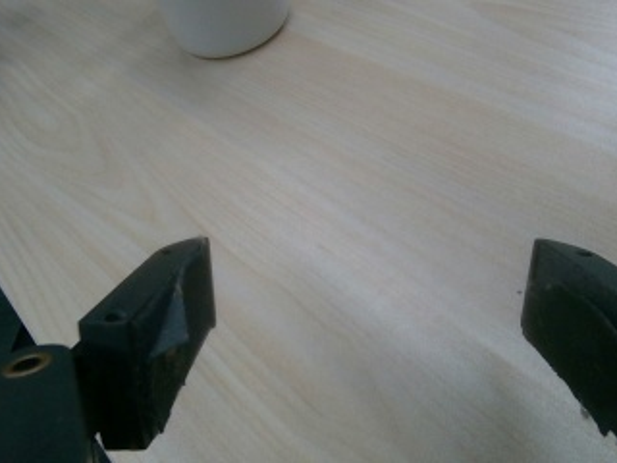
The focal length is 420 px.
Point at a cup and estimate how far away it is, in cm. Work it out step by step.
Location: (224, 24)
Opposite edges: (168, 29), (280, 29)
Size in pixels = 280 - 168 = 112 px
Actual size ≈ 6.5 cm
Depth = focal length * actual size / size in pixels = 420 * 6.5 / 112 = 24.4 cm
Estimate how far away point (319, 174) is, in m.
0.177
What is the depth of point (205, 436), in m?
0.128
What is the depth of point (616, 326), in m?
0.070
